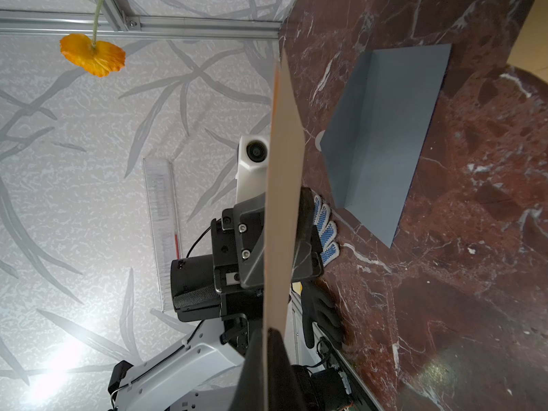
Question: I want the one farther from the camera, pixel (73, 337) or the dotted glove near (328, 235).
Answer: Pixel (73, 337) lies farther out.

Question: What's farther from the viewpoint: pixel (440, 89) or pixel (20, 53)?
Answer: That would be pixel (20, 53).

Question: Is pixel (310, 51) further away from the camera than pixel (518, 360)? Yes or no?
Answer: yes

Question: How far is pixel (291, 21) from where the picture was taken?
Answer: Roughly 534mm.

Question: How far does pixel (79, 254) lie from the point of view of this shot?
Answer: Pixel (79, 254) sits about 594mm away.

